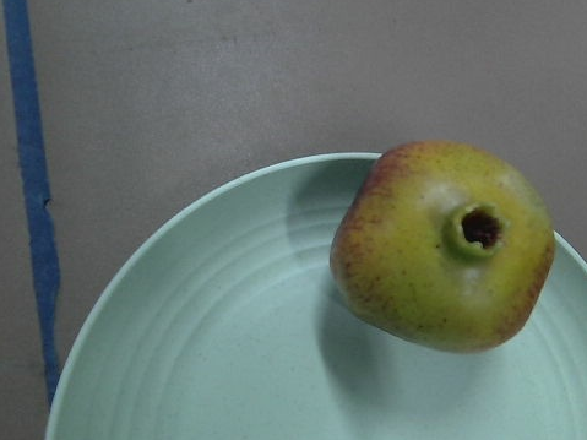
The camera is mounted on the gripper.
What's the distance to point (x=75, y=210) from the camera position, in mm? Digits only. 238
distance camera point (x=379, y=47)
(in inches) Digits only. 10.8
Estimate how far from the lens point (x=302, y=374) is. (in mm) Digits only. 221
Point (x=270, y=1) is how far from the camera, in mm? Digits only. 275
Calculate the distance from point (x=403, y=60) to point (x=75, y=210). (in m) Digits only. 0.165
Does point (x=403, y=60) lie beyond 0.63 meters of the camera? No
